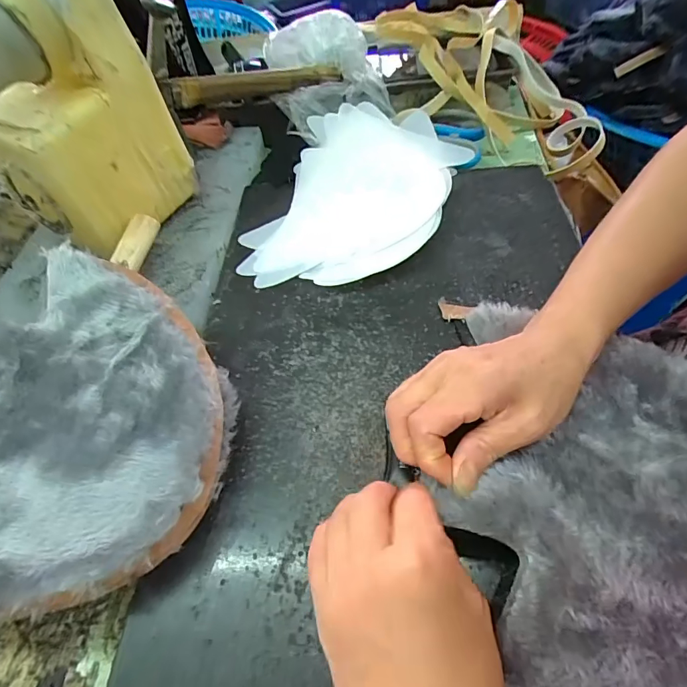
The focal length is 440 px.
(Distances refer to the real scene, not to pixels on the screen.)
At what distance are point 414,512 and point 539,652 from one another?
0.071m

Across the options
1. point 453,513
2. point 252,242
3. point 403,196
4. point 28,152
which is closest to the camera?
point 453,513

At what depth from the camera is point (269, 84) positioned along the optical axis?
0.484 m

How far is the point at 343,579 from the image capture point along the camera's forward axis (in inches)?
7.19

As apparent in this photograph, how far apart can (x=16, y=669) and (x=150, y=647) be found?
0.097m

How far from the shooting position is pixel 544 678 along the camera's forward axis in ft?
0.576

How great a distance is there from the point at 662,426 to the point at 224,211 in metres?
0.393

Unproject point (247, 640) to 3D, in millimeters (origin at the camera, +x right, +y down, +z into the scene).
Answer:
(-48, 149, 223)

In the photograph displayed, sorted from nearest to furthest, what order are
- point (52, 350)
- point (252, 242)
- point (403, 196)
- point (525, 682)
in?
point (525, 682), point (52, 350), point (252, 242), point (403, 196)

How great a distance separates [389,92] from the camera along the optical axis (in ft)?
1.625

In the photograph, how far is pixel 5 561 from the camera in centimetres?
22.0

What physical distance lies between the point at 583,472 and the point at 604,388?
0.213 feet

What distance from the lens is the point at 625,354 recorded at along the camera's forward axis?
282 millimetres

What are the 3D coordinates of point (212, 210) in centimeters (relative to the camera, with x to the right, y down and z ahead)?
(-13.0, -13.1, 44.1)

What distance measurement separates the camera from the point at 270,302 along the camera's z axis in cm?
36.2

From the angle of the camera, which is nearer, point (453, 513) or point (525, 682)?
point (525, 682)

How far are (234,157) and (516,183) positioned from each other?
0.968 ft

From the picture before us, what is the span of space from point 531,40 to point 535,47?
31mm

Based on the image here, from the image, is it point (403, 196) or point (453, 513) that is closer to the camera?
point (453, 513)

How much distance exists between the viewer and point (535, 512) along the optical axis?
0.215 m

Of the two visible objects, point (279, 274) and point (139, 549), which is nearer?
point (139, 549)

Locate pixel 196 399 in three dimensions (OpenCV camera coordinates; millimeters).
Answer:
(-82, 31, 248)

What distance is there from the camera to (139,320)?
0.277 metres
